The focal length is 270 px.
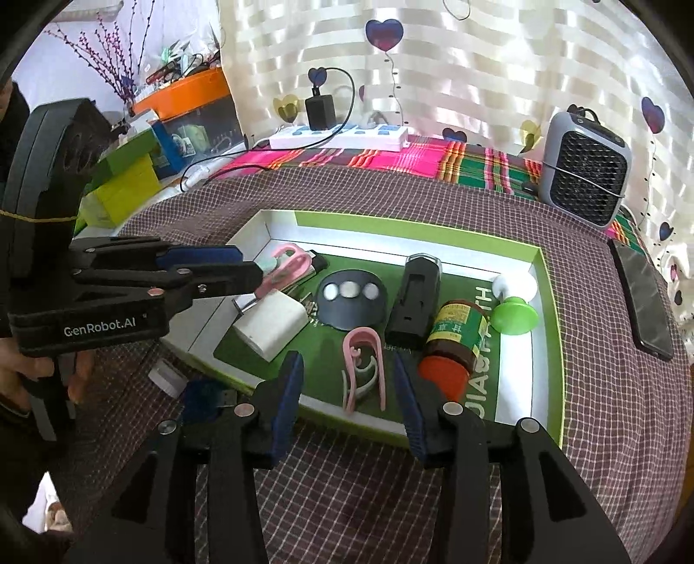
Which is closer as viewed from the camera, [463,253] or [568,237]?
[463,253]

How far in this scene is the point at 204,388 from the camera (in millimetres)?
147

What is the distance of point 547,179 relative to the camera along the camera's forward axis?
22.4 centimetres

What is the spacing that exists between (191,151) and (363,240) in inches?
20.74

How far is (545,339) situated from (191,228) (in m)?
0.371

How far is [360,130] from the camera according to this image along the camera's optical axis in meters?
0.395

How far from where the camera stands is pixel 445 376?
117 millimetres

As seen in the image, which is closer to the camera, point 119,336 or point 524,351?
point 119,336

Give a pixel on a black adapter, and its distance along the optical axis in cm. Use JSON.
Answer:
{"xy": [320, 112], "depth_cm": 38.7}

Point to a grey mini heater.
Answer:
[584, 176]

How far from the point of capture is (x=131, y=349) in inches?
7.09

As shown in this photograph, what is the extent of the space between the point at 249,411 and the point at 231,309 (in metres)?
0.137

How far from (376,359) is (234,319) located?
0.110 metres

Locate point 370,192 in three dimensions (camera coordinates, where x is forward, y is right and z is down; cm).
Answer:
(29.1, 2.9, -11.3)

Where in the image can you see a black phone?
[642, 300]

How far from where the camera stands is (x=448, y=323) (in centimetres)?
13.4

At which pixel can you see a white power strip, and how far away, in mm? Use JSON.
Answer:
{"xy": [343, 135], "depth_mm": 391}

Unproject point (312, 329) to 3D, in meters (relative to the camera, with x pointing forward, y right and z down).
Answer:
(0.177, -0.022, 0.025)

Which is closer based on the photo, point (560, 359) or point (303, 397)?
point (560, 359)

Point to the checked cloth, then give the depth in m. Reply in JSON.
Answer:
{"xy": [347, 486], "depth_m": 0.112}

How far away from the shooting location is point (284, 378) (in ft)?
0.310

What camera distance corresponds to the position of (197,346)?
6.84 inches

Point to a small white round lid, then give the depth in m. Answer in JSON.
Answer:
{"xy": [167, 375], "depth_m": 0.141}
